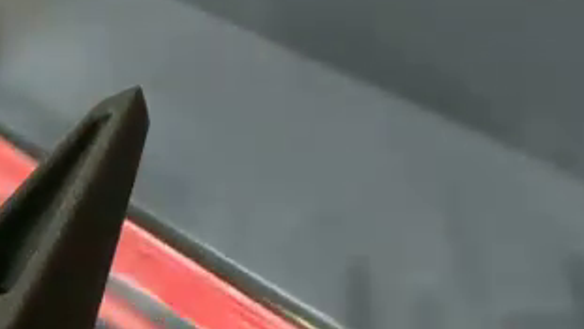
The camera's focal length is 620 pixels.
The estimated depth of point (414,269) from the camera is 12 in.
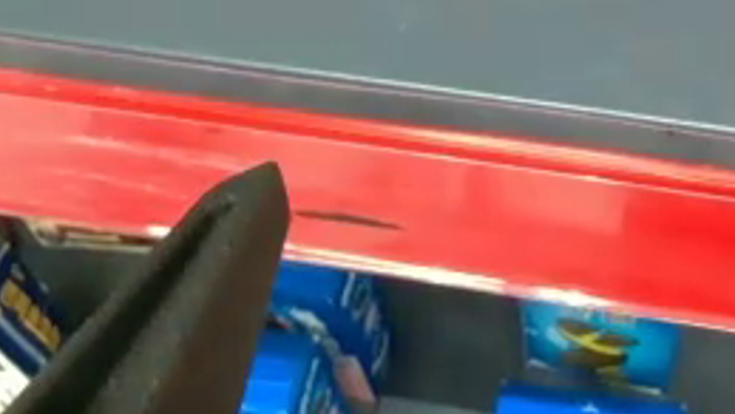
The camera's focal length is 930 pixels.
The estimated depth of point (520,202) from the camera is 9 in.
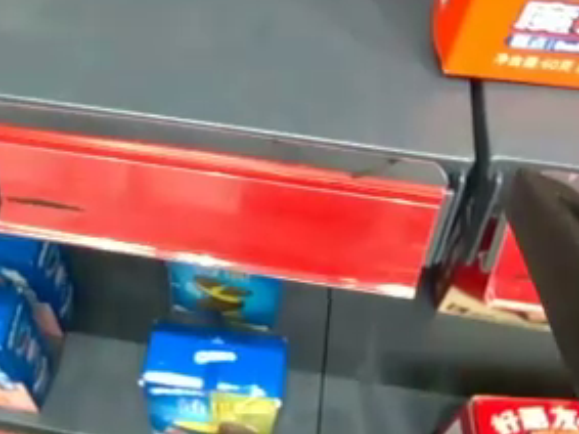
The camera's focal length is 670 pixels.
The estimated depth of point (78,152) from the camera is 8 in.
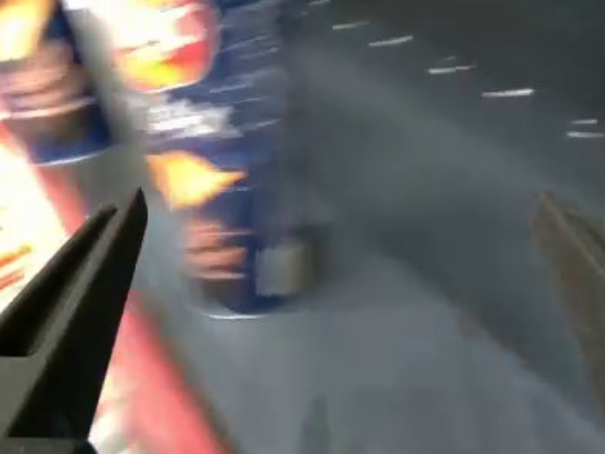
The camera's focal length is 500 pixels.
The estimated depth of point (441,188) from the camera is 15 in.
